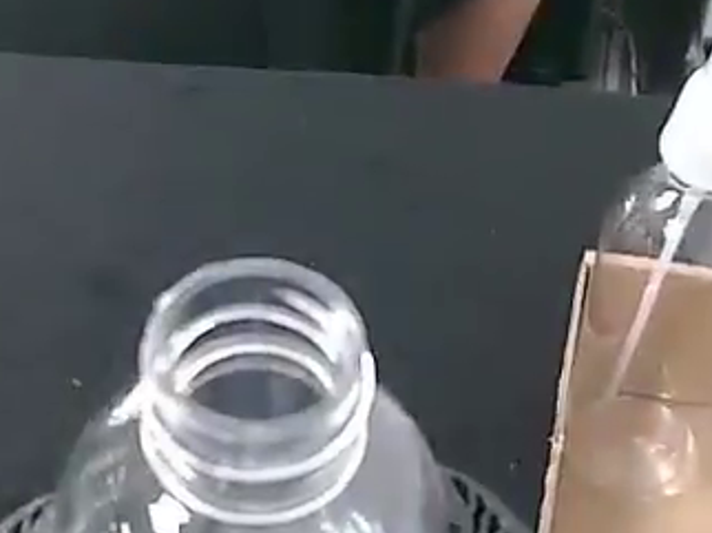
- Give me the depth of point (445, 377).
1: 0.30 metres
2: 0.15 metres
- 1
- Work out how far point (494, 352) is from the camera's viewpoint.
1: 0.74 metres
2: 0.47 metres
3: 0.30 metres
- 3
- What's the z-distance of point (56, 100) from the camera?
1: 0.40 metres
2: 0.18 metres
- 1
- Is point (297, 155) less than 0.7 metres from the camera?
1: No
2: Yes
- 2
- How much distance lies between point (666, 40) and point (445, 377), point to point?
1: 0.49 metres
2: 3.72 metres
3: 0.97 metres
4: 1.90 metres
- 3
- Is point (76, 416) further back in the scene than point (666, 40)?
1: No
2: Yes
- 1
